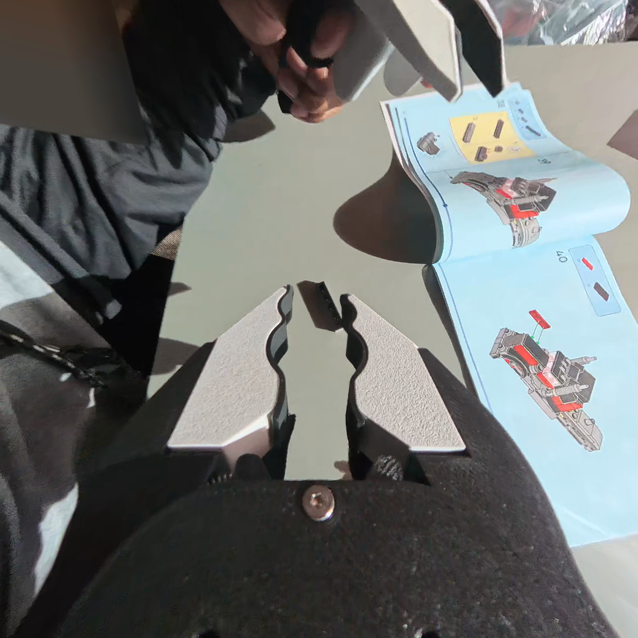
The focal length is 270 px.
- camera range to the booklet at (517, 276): 20.6 cm
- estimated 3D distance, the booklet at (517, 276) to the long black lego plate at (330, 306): 14.6 cm
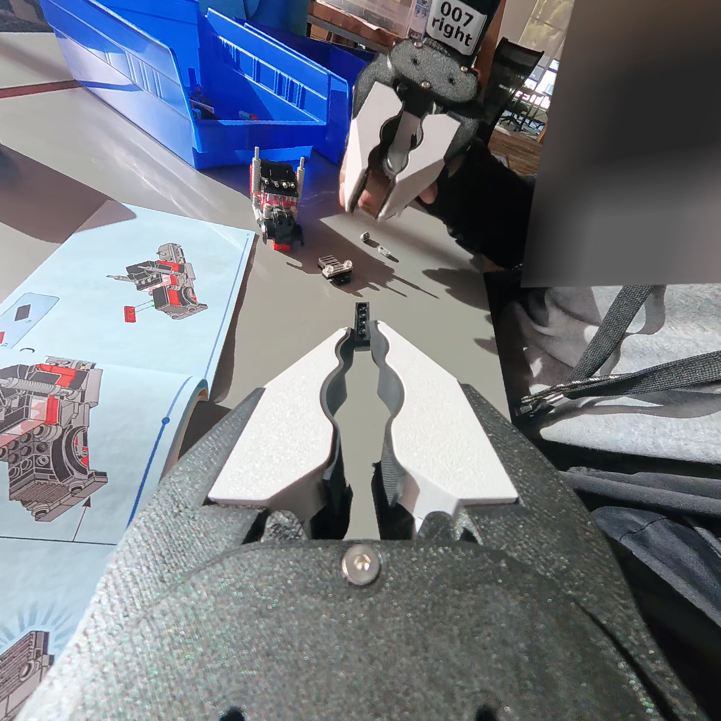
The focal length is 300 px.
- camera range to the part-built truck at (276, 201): 28.6 cm
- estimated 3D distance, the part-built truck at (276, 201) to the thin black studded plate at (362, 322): 20.4 cm
